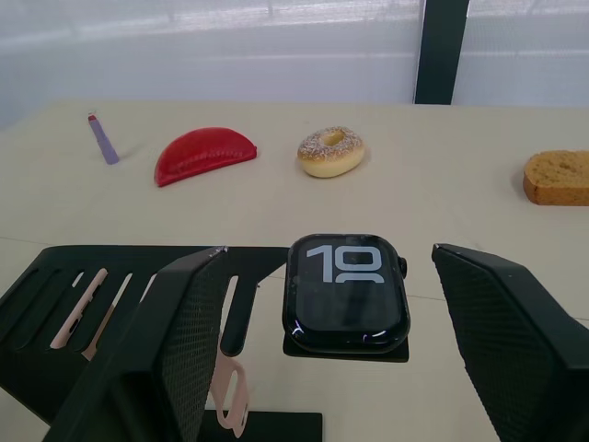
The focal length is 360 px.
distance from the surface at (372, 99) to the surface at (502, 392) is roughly 0.796 meters
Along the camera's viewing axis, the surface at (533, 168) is 0.406 meters out.
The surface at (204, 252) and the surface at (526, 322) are 0.076 meters apart.
